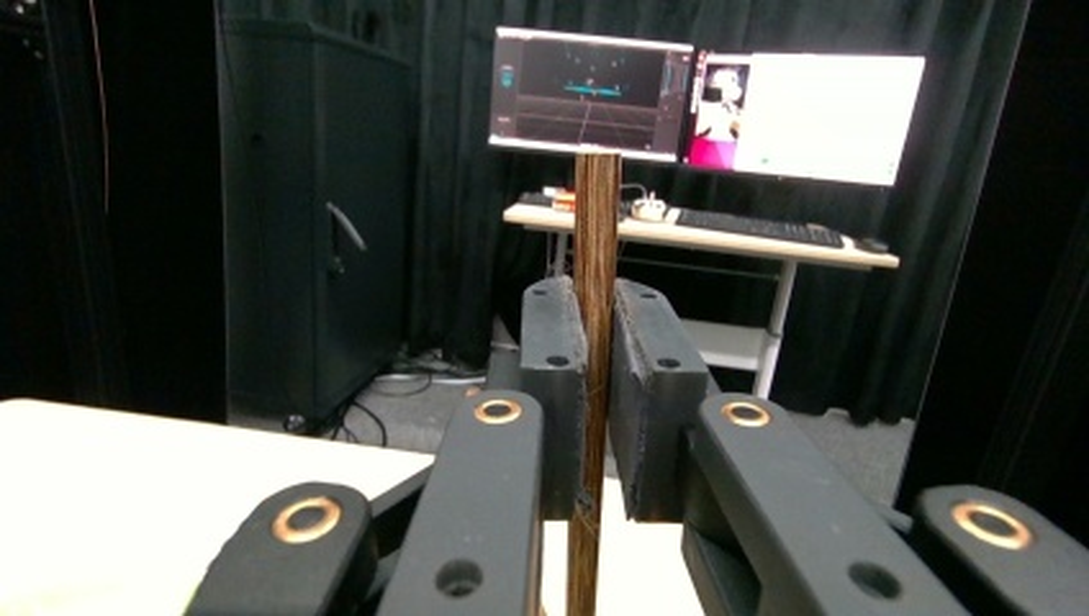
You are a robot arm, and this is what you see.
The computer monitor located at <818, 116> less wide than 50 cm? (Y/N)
Y
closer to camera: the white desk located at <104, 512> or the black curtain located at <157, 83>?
the white desk
